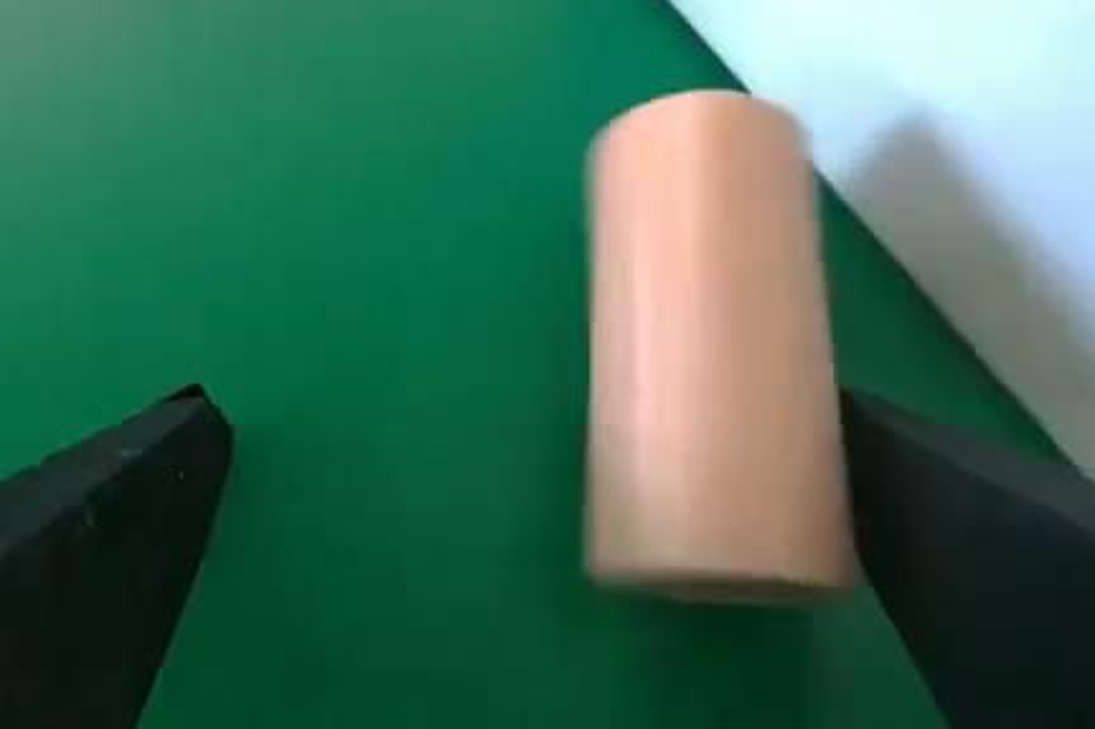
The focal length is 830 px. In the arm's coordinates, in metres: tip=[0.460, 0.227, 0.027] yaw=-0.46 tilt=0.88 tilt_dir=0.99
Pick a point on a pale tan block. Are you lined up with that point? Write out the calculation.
Pale tan block: pixel (715, 334)
Going straight down, the gripper lands at: (523, 434)
Error right in the image ≈ 0.016 m
Error up in the image ≈ 0.002 m
Image right, in the arm's axes = (cos(yaw), sin(yaw)) = (cos(-0.46), sin(-0.46)) = (0.896, -0.444)
Image up, in the arm's axes = (-sin(yaw), cos(yaw)) = (0.444, 0.896)
Move = error right × image right + error up × image up = 0.016 × (0.896, -0.444) + 0.002 × (0.444, 0.896) = (0.015, -0.005) m
Target = tip + move = (0.460, 0.227) + (0.015, -0.005) = (0.475, 0.222) m
Distance to move = √(0.015² + (-0.005)²) = 0.016 m
Lined up (within 0.02 m)? 0.016 < 0.02, so yes
